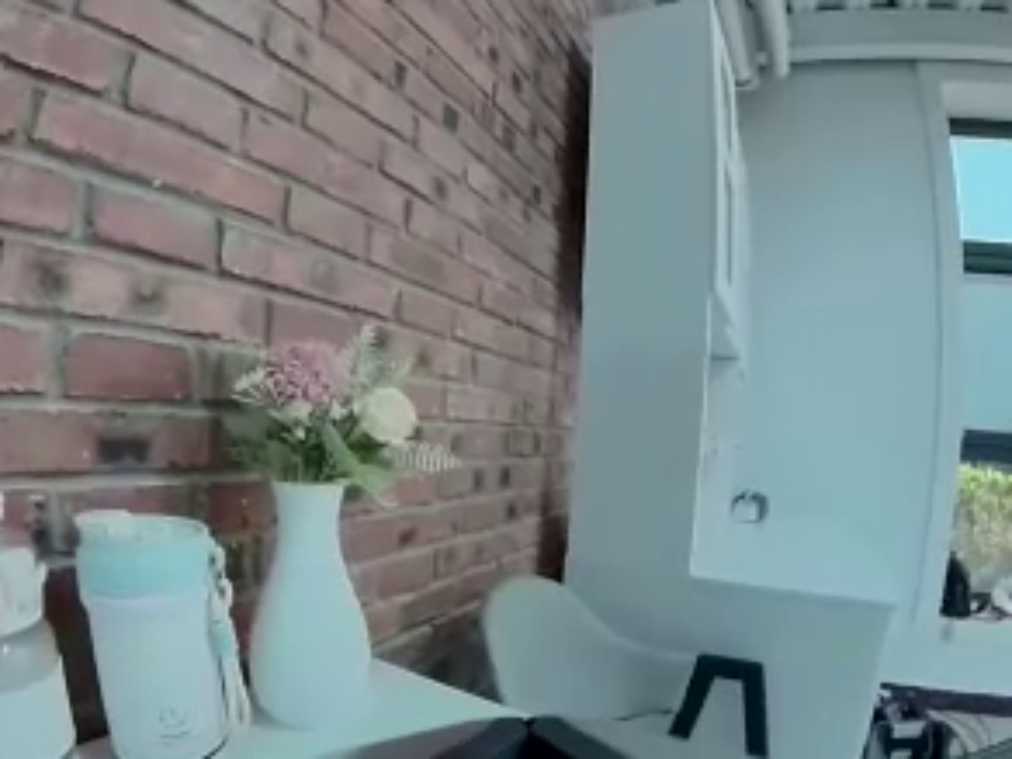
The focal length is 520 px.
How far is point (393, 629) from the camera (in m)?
0.67
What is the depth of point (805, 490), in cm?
182.3
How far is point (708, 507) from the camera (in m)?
1.48
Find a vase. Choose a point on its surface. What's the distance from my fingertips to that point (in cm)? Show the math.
Where the fingertips would meet: at (553, 693), depth: about 11.0 cm
Vase: at (310, 635), depth: about 38.4 cm
Forward = object depth - fingertip depth = 38.4 - 11.0 = 27.4 cm
Right of the fingertips: about -17.2 cm
Down from the fingertips: about 9.1 cm
Total distance = sqrt(forward^2 + right^2 + down^2) = sqrt(27.4^2 + (-17.2)^2 + 9.1^2) = 33.6 cm
